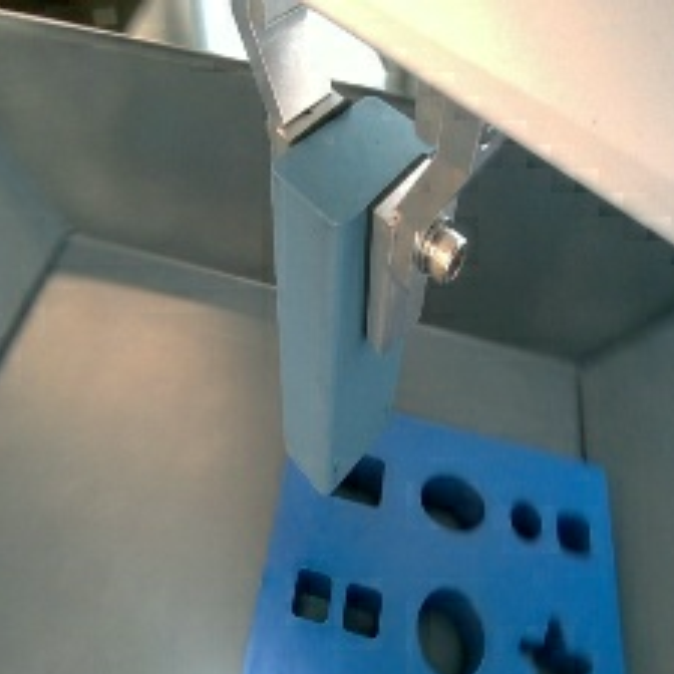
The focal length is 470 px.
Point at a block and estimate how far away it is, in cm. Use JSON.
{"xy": [338, 389], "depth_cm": 14.9}
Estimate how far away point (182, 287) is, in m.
0.46
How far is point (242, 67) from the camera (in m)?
0.34
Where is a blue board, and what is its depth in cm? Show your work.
Pixel: (452, 606)
Edges: (260, 594), (615, 594)
Size in pixels = 615 - 260 = 355 px
Physical size ≈ 23.2 cm
Depth = focal length × physical size / size in pixels = 470 × 23.2 / 355 = 30.7 cm
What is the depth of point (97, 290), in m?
0.46
